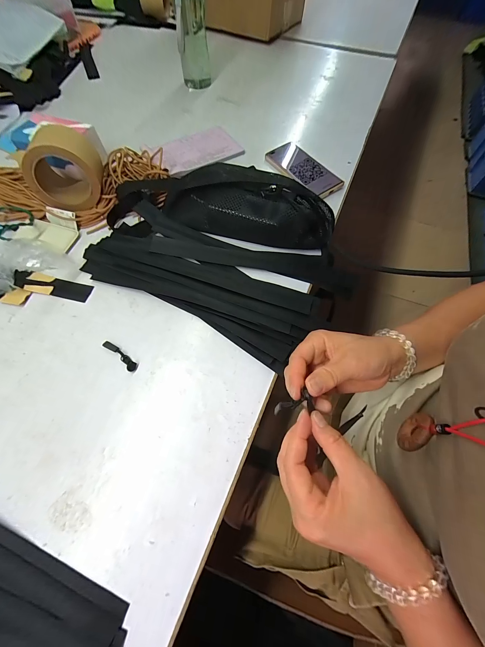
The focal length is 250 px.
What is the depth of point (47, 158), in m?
0.387
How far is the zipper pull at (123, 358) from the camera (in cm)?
35.0
